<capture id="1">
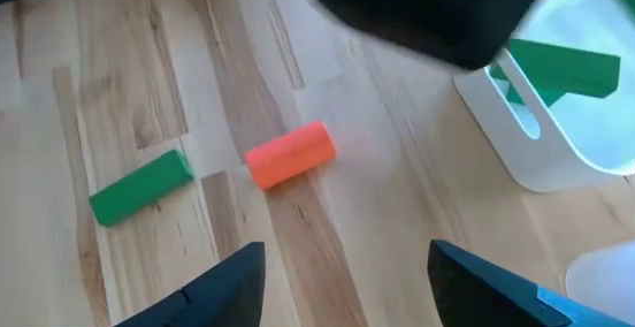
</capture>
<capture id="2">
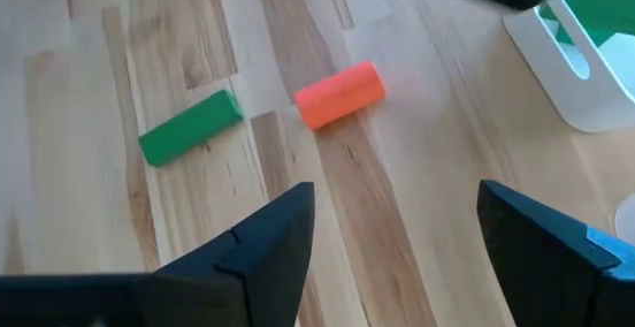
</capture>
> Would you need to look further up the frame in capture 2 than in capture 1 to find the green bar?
yes
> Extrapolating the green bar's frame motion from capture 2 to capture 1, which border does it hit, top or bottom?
bottom
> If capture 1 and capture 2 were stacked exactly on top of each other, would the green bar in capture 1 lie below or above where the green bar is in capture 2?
below
